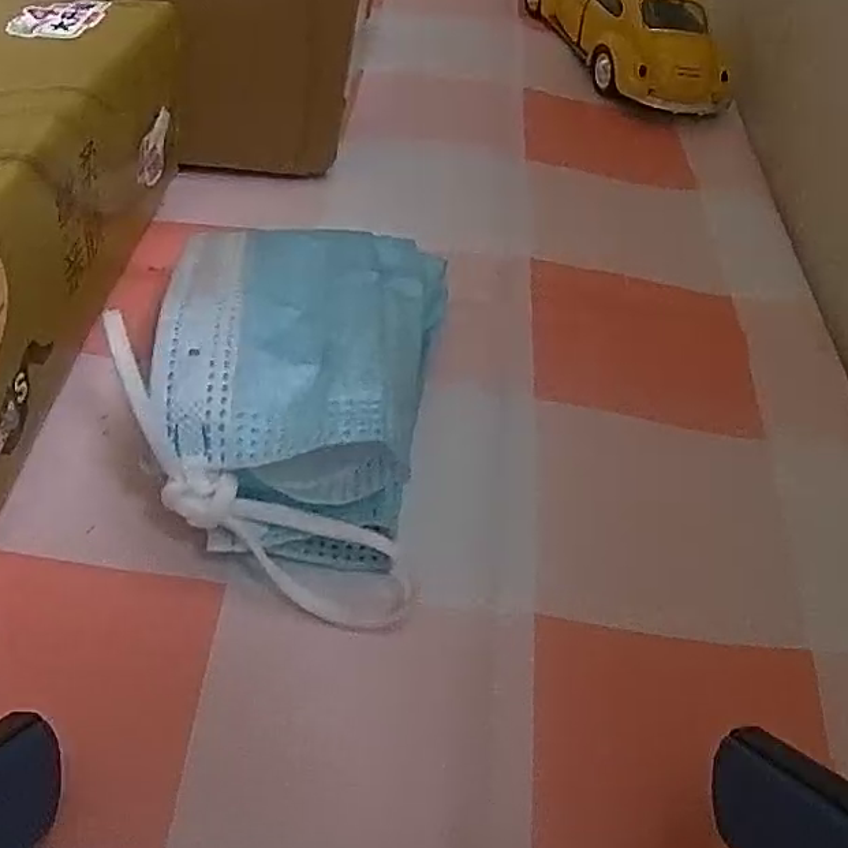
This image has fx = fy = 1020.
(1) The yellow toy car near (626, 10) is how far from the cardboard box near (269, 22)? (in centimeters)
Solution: 15.4cm
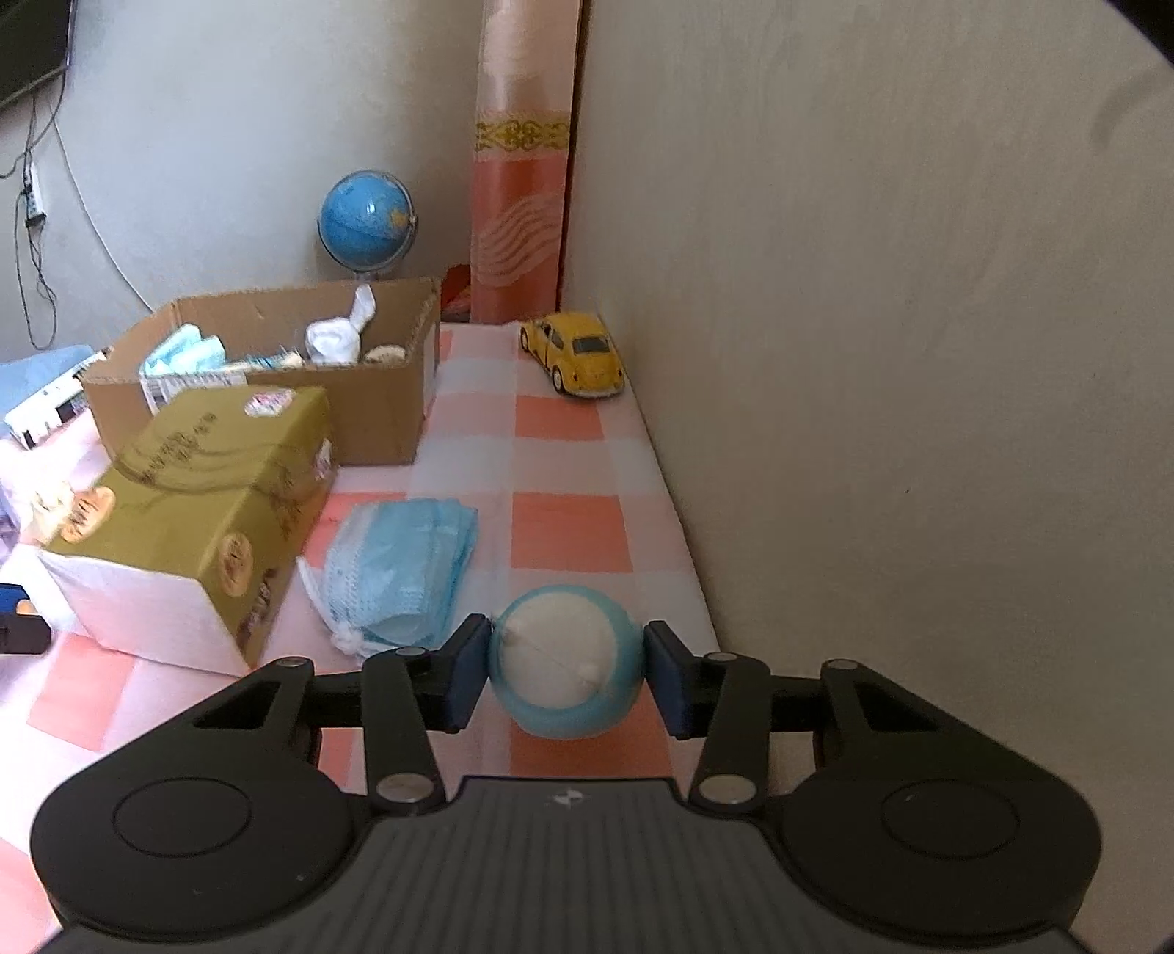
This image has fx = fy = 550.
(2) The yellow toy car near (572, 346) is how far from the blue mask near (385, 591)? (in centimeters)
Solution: 24.1cm
